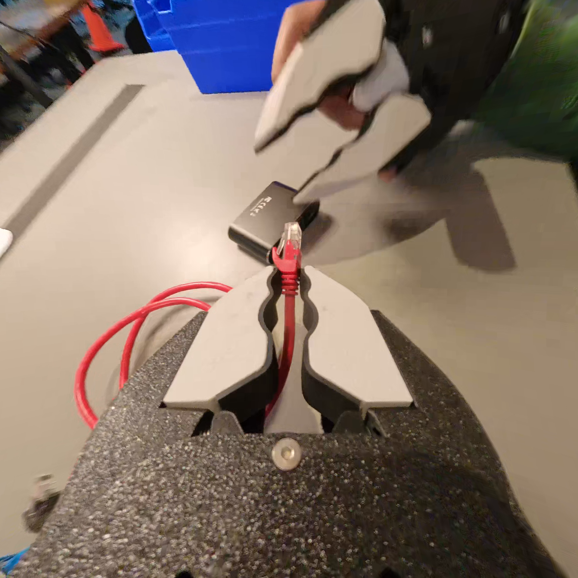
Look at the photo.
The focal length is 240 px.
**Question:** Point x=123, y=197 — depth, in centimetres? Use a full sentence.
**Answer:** From the lens, point x=123, y=197 is about 30.1 centimetres away.

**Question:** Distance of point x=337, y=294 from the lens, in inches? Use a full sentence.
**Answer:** The range from the camera to point x=337, y=294 is 4.1 inches.

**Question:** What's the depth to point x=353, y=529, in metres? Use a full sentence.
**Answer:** Point x=353, y=529 sits 0.040 metres from the camera.

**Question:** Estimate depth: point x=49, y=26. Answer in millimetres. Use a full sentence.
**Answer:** Point x=49, y=26 is at a depth of 1243 millimetres.

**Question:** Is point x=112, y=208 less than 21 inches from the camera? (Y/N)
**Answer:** Y

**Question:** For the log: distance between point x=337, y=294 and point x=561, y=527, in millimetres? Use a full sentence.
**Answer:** Between point x=337, y=294 and point x=561, y=527, the distance is 162 millimetres.

